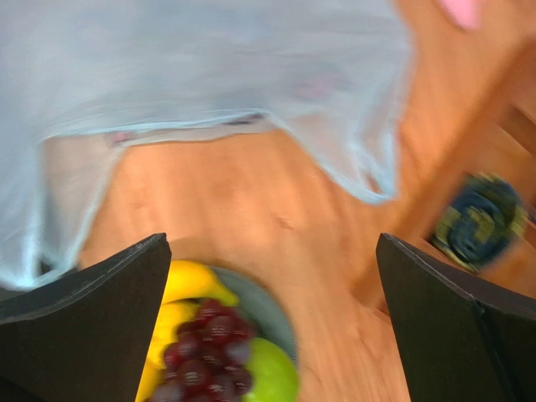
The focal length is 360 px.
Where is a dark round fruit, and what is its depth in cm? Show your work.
Pixel: (220, 327)
Endpoints: (219, 316), (219, 344)
Size in the image = 344 - 316 = 28 px
True size ≈ 2.0 cm
Distance = focal length × true size / size in the image = 360 × 2.0 / 28 = 25.7 cm
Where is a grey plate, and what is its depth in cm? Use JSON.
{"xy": [259, 306], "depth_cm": 36.6}
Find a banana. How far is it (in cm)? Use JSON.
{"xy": [192, 281], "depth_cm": 32.0}
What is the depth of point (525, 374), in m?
0.061
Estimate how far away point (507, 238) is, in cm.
36.1
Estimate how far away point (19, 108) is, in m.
0.300
